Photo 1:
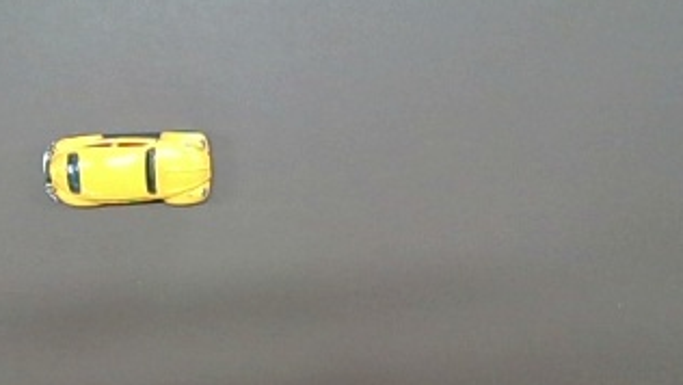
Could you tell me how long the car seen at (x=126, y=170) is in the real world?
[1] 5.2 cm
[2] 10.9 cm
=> [2]
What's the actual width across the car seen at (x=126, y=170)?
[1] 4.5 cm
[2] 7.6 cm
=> [1]
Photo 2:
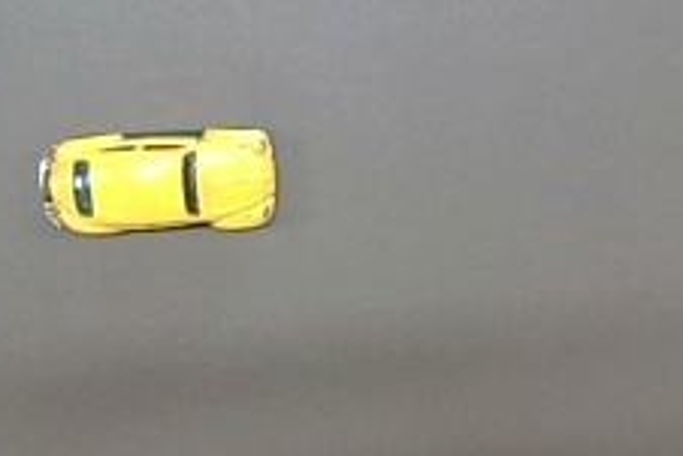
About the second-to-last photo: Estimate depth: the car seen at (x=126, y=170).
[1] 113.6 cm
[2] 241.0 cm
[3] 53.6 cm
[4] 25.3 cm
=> [3]
